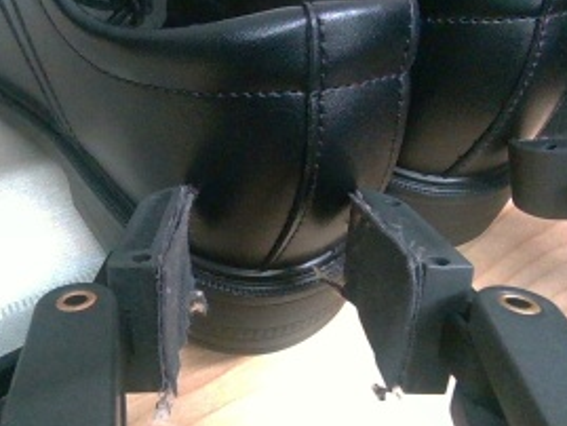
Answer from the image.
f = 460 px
From the lens, the surface at column 135, row 180 is about 0.10 m away.
In this image, the depth of the surface at column 492, row 311 is roughly 0.07 m.
By my estimate, the surface at column 203, row 338 is 0.14 m from the camera.
The nearer to the camera, of the surface at column 302, row 64 and the surface at column 431, row 47, is the surface at column 302, row 64.
The camera depth at the surface at column 251, row 140 is 0.08 m.
The camera is separated from the surface at column 232, row 346 by 0.13 m.
